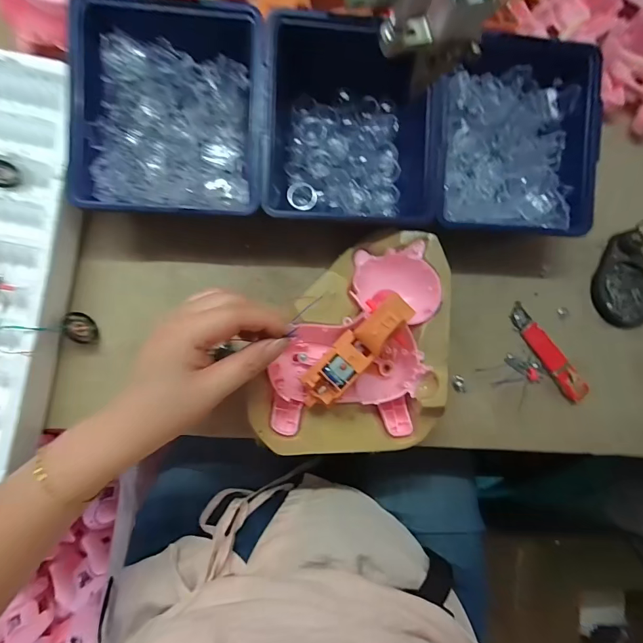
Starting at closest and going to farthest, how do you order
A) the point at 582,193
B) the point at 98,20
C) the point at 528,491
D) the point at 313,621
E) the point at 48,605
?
the point at 313,621
the point at 98,20
the point at 582,193
the point at 48,605
the point at 528,491

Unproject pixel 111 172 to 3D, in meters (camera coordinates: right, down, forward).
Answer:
(-0.168, -0.119, 0.292)

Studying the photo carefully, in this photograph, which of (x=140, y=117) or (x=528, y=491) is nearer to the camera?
(x=140, y=117)

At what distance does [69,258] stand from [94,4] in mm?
192

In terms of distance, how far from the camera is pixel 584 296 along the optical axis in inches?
14.74

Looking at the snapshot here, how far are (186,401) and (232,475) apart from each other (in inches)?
9.15

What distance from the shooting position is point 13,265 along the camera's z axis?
11.02 inches

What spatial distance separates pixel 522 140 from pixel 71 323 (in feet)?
1.421

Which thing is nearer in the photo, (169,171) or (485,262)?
(169,171)

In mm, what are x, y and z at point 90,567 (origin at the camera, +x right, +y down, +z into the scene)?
(-393, 417, 621)

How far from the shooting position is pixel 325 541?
1.036ft

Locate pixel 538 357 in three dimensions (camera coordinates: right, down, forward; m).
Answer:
(0.213, 0.035, 0.360)

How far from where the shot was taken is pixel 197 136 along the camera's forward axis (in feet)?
1.084

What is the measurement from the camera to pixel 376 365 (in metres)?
0.303

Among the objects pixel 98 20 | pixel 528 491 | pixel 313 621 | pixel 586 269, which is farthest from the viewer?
pixel 528 491

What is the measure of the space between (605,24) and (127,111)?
1.549 feet

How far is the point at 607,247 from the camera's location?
1.230ft

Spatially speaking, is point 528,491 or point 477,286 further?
point 528,491

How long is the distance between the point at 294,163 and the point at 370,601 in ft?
1.184

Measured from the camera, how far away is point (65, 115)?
0.896ft

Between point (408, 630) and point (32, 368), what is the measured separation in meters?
0.320

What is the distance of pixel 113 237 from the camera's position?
1.078 feet

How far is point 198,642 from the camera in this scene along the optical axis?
0.613ft
